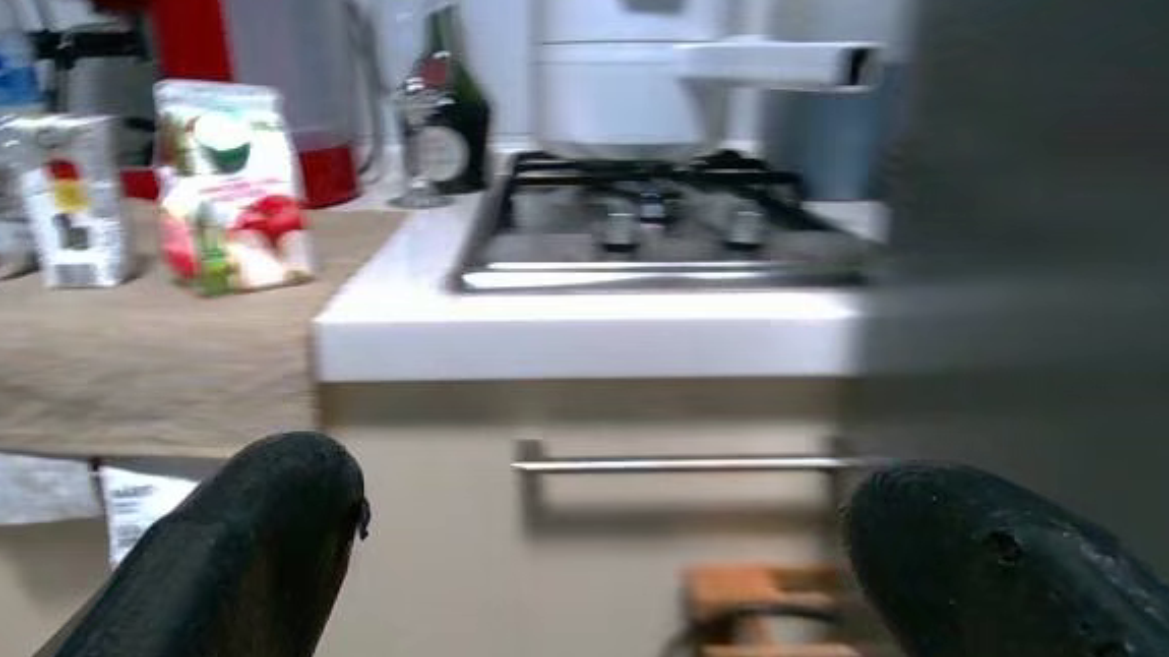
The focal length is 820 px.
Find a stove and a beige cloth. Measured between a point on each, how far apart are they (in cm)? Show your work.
Stove: pixel (720, 222), depth: about 54.5 cm
Beige cloth: pixel (139, 369), depth: about 43.2 cm
Difference across the image: about 34.7 cm
Depth difference = 54.5 - 43.2 = 11.3 cm
Straight-line distance = sqrt(difference across the image^2 + depth difference^2) = sqrt(34.7^2 + 11.3^2) = 36.5 cm
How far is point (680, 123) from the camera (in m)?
0.684
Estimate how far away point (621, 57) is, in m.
0.664
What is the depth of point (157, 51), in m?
0.683
